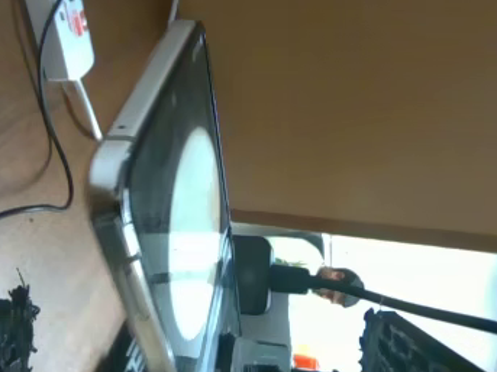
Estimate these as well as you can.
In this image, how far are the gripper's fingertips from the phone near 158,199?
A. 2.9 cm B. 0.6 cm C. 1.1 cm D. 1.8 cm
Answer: A
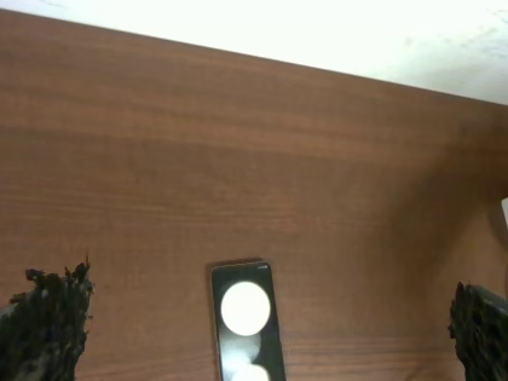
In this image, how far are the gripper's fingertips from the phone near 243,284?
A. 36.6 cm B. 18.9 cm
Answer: A
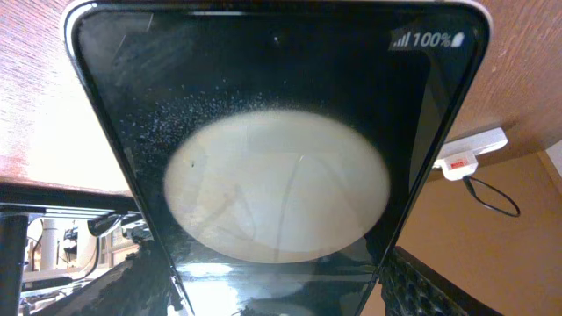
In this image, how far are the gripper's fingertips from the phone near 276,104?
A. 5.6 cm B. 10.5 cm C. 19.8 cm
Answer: A
